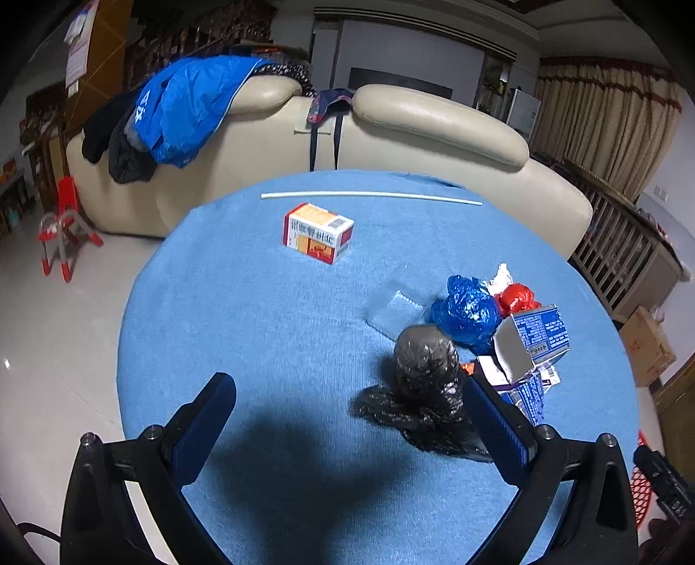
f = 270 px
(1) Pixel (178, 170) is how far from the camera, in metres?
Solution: 0.764 metres
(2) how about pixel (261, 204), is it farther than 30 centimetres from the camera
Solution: yes
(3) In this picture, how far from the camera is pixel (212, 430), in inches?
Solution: 3.1 inches
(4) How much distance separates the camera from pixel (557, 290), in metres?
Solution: 0.400 metres
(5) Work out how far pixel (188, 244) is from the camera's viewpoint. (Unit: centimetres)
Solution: 32.8 centimetres
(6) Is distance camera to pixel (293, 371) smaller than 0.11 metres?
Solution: no
